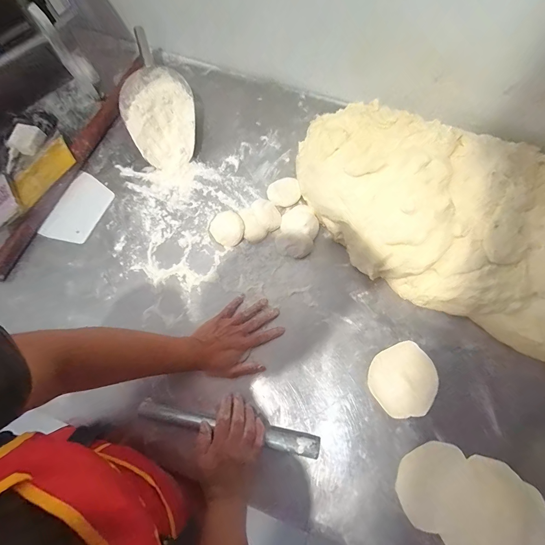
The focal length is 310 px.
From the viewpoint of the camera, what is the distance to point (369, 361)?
527mm

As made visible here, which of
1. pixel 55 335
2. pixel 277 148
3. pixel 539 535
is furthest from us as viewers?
pixel 277 148

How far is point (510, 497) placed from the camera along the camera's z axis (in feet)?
1.50

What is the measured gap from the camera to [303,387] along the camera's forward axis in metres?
0.53

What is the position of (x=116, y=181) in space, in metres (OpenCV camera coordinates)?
(-0.325, -0.188, 0.635)

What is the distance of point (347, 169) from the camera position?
51.9cm

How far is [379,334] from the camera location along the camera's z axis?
540 mm

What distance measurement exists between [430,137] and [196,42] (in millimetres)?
646

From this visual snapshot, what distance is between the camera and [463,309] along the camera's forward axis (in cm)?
50.3

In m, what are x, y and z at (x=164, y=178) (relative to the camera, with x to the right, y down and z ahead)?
(-0.220, -0.193, 0.625)

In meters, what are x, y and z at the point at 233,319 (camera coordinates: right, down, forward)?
(-0.068, 0.081, 0.530)

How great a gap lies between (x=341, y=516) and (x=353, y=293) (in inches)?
13.83

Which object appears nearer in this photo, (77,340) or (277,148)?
(77,340)

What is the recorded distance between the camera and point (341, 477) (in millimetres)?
487

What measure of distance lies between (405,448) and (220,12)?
1.02 metres

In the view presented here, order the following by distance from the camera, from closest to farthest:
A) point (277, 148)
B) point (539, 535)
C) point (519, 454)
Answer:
point (539, 535), point (519, 454), point (277, 148)

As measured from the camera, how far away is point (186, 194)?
61.8 centimetres

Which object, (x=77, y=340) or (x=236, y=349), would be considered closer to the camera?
(x=77, y=340)

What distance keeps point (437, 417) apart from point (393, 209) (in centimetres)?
34.5

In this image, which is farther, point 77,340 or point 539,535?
point 539,535

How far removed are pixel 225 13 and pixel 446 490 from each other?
1.10 m

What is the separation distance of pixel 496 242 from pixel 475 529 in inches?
16.80

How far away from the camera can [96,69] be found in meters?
0.65
